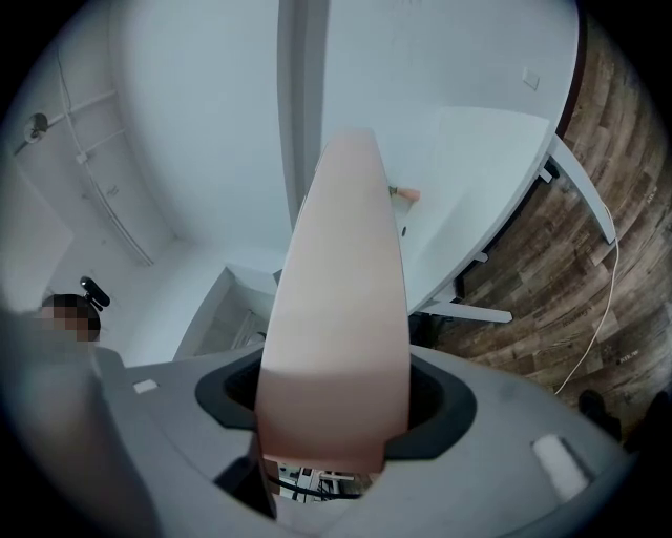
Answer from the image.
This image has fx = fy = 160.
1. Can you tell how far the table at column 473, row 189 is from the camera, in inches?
Depth: 13.7 in.
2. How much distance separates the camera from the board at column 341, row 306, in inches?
Depth: 3.4 in.
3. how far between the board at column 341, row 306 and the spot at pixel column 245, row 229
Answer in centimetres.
I'd say 130.9 cm.
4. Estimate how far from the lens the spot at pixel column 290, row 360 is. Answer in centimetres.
Depth: 7.0 cm.
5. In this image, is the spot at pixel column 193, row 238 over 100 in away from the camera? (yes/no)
No.
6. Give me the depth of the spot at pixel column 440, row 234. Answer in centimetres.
52.3 cm, roughly.
